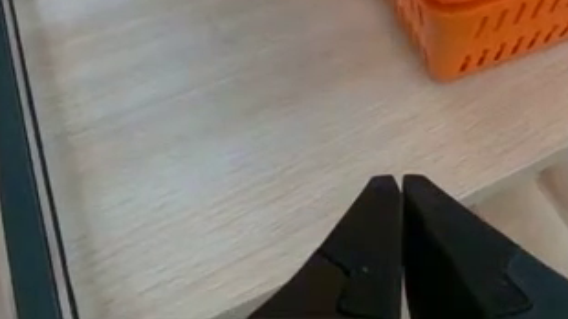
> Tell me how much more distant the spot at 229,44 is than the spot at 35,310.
Around 77 millimetres deeper.
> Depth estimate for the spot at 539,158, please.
I'd say 206 millimetres.
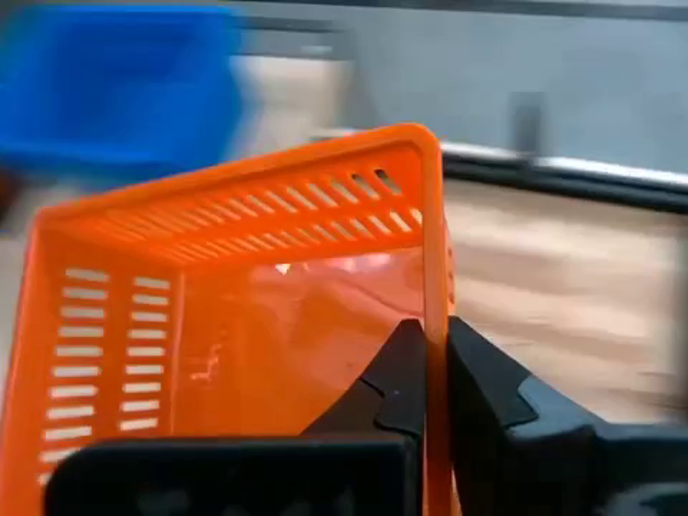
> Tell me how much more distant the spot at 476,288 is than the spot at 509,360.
Around 318 millimetres deeper.
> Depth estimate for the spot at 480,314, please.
I'd say 387 millimetres.
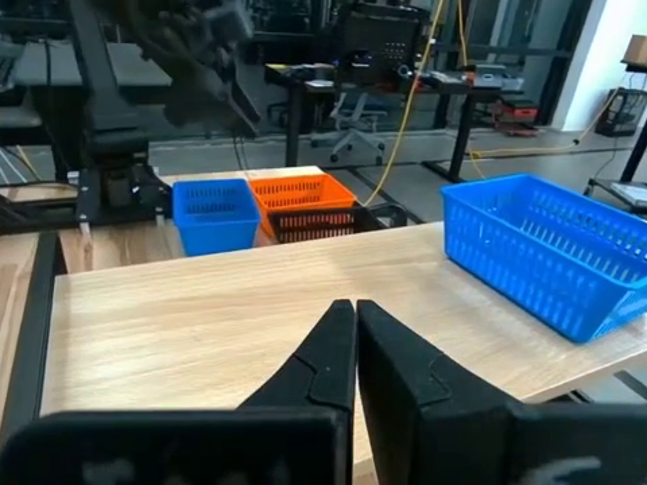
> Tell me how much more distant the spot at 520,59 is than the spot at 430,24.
Around 2277 millimetres deeper.
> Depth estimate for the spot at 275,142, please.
I'd say 3773 millimetres.
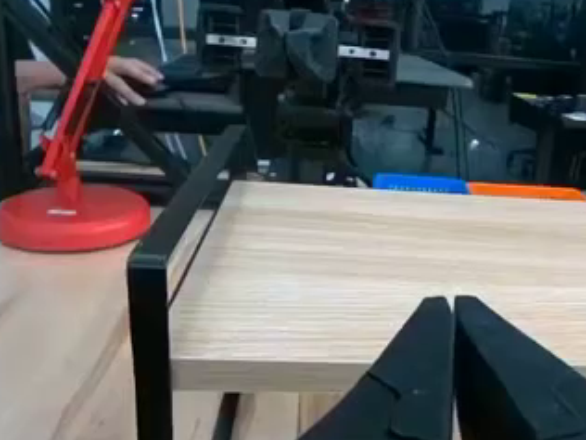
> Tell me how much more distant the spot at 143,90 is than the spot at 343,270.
Around 869 millimetres deeper.
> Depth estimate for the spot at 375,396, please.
I'd say 68 millimetres.
